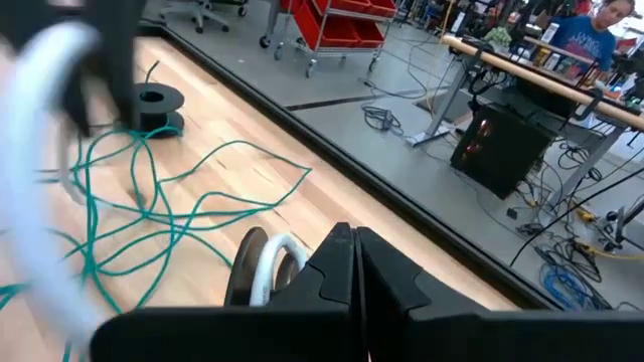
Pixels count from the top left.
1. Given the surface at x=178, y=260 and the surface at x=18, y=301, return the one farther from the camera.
The surface at x=178, y=260 sits farther back.
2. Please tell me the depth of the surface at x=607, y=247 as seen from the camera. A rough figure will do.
Approximately 2018 mm.
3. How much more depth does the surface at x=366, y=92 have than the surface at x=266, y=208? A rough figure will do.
Roughly 2825 mm.
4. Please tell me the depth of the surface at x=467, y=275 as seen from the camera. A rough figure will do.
Depth: 333 mm.
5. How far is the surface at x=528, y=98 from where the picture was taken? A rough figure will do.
About 2078 mm.
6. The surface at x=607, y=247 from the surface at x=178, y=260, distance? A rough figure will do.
About 2614 mm.
